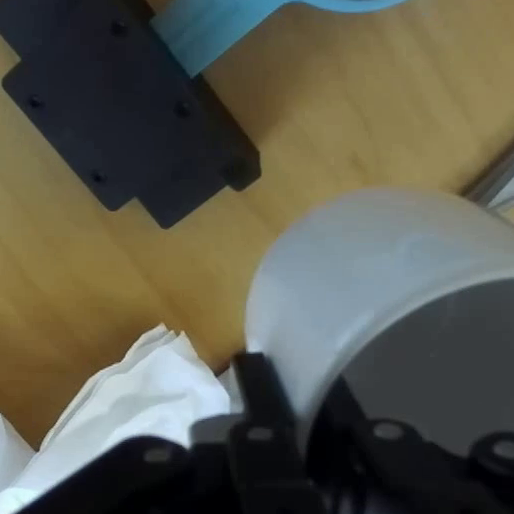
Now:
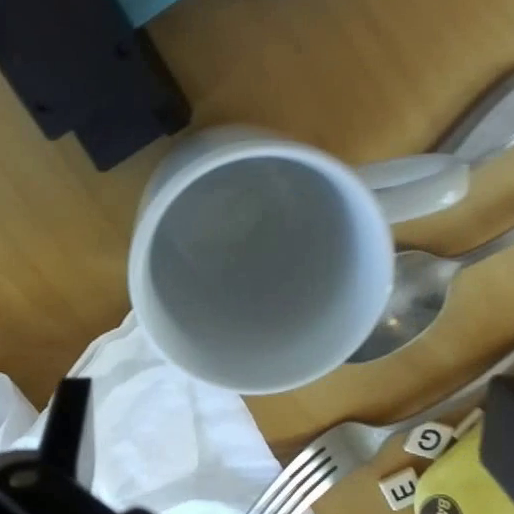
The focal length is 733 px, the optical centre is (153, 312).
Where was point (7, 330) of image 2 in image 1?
[2, 352]
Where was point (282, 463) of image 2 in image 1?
hidden
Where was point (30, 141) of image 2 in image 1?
[35, 149]
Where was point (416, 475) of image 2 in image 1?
out of view
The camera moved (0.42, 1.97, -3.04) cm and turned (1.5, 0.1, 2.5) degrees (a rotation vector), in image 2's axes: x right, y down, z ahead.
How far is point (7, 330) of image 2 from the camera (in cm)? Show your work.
Same point in image 1: (2, 352)
Lens distortion: small
With the camera's turn undone = (2, 352) rotated by (-1.5, -0.1, -2.5) degrees = (3, 378)
Shift in y = 378 - 330 = 48 px
Pixels from centre = 378 - 312 = 66 px
Depth = (focal length * move down - pixels from centre * move ahead) / shift = (733 * 1.97 - 66 * (-3.04)) / 48 = (1444.01 - (-200.64)) / 48 = 1644.65 / 48 = 34.3 cm
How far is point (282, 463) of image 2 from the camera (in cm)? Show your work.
Same point in image 1: hidden, so can't triangulate
Depth: about 36.3 cm
